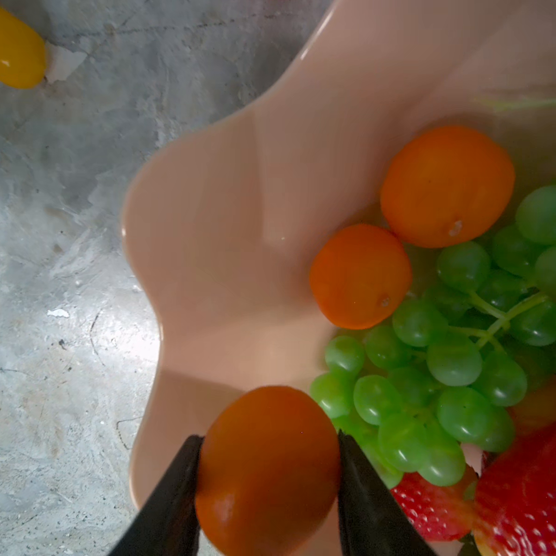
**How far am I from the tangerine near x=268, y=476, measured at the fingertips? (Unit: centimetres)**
It's 2.1 centimetres.

